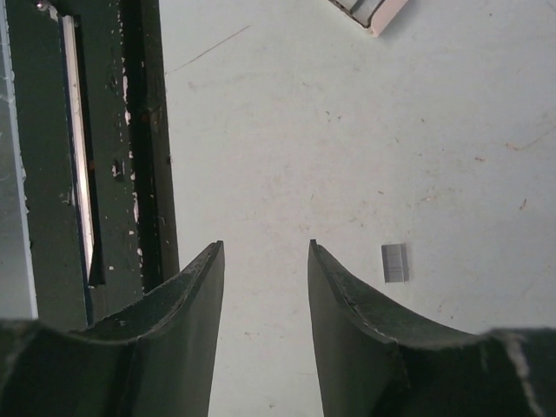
Depth-wise, which is further back, the surface at (539, 128) or the surface at (94, 172)?
=> Comparing the surface at (94, 172) and the surface at (539, 128), the more distant object is the surface at (94, 172).
Would the surface at (521, 309) be more than 0.6 m from the camera in this shot? Answer yes or no.
=> no
Farther one, the surface at (533, 267) or the surface at (126, 257)?
=> Between the surface at (533, 267) and the surface at (126, 257), the object deeper in the scene is the surface at (126, 257).
Let me check the distance from the surface at (521, 309) to the surface at (263, 367). (Unit: m)
=> The surface at (521, 309) and the surface at (263, 367) sit about 0.183 m from each other.
How far away does the surface at (124, 115) sit from the point where this was shot, in m?
=> The camera depth at the surface at (124, 115) is 0.303 m.
How far from the camera would you say the surface at (263, 367) is, in m?
=> The picture puts the surface at (263, 367) at a depth of 0.289 m.
Based on this photo, what's the distance between the surface at (539, 128) and the surface at (94, 172), in m?
=> As the crow flies, the surface at (539, 128) to the surface at (94, 172) is 0.333 m.
